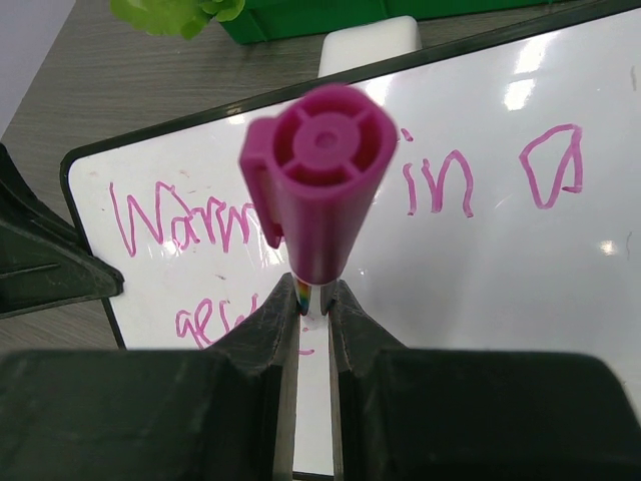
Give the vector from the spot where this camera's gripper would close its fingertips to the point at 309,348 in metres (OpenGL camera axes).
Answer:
(-0.003, -0.037, -0.049)

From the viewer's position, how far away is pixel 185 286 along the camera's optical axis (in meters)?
0.214

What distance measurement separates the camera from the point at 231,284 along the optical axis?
0.204 meters

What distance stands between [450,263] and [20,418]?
153 millimetres

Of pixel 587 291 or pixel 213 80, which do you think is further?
pixel 213 80

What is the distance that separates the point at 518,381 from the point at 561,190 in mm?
136

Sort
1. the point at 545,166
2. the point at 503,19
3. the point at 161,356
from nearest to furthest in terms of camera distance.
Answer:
the point at 161,356 < the point at 545,166 < the point at 503,19

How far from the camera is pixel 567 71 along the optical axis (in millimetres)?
134

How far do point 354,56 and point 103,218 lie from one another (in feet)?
0.671

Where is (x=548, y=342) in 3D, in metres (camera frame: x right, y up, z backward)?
(0.092, -0.041, -0.158)

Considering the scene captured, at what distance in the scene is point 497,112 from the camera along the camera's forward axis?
0.144 meters

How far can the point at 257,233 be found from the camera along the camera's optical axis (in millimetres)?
191

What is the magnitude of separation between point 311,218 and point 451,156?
115 millimetres

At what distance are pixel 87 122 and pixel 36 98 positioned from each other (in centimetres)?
14.3

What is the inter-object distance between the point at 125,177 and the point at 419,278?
15.9 centimetres

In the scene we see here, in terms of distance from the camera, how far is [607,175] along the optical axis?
0.139 meters

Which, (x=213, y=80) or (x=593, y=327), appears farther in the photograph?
(x=213, y=80)

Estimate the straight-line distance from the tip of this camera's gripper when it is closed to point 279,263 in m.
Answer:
0.046

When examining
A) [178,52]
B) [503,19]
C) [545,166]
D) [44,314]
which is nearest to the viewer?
[545,166]

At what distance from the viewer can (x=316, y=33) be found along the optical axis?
37.4 cm

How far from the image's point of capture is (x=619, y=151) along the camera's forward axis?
136 mm

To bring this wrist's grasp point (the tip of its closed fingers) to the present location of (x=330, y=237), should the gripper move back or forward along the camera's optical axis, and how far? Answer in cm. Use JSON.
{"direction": "back", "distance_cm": 8.9}

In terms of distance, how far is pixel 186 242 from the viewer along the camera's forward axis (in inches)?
8.10

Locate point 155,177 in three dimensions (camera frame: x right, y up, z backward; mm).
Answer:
(-85, 32, -200)

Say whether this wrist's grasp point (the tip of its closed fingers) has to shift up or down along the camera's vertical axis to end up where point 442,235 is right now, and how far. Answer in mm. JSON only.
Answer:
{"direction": "up", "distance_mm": 20}

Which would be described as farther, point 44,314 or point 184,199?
point 44,314

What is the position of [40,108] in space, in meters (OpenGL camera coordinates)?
(-0.388, 0.181, -0.534)
